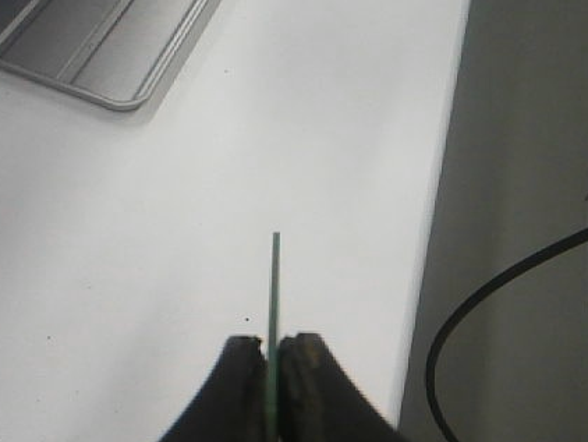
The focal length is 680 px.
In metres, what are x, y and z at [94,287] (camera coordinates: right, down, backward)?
(-0.097, 0.033, -0.330)

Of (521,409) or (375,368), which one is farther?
(521,409)

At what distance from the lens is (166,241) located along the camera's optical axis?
1.164ft

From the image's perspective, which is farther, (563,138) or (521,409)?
(563,138)

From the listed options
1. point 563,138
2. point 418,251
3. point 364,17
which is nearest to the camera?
point 418,251

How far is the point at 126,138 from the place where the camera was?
389mm

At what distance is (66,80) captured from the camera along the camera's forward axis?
0.401 m

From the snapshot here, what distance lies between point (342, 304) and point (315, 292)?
0.015 metres

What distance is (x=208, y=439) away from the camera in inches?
3.21

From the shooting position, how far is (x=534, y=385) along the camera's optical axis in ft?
3.175

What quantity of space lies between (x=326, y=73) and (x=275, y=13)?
6.5cm

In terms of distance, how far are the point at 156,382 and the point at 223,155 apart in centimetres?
14.5

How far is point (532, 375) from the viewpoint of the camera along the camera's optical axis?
38.28 inches

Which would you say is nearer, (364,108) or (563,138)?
(364,108)

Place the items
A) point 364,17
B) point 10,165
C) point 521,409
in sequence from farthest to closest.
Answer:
point 521,409, point 364,17, point 10,165

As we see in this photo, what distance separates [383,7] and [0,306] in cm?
35.2

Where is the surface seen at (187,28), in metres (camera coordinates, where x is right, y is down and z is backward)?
(-0.070, -0.127, -0.450)

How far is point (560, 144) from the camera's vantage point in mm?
1416

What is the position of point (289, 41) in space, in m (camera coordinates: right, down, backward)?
(-0.003, -0.124, -0.473)

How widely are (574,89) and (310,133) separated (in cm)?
128.8

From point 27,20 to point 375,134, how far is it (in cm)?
22.9

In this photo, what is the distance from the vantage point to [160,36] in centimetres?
44.2

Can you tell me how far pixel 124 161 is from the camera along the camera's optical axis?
38.0 cm
